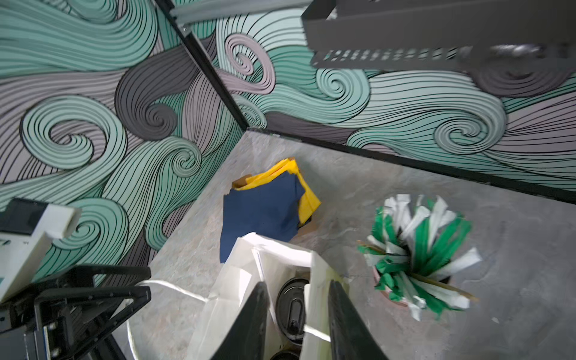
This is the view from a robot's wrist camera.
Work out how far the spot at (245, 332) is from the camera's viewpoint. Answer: around 6.4 cm
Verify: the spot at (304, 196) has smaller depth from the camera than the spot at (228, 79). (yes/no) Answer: yes
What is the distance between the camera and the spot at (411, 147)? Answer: around 54.1 cm
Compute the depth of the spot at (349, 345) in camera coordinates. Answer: around 7.1 cm
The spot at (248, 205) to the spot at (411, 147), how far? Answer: around 46.0 cm
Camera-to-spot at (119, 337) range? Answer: around 53.4 cm
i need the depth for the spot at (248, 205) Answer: around 55.5 cm
